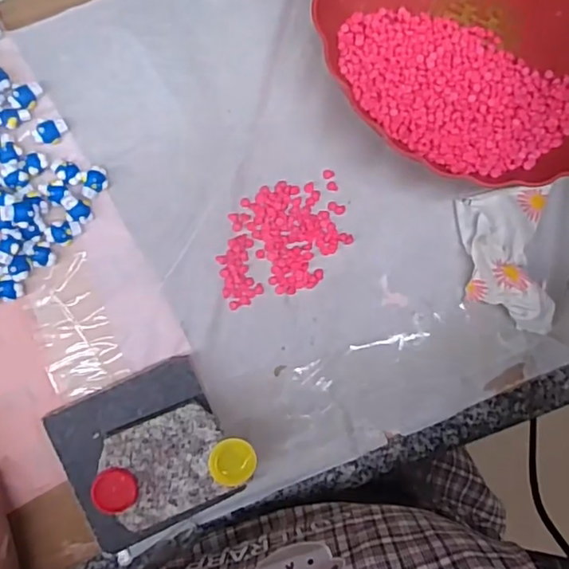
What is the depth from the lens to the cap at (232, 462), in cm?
35.7
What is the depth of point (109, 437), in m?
0.351
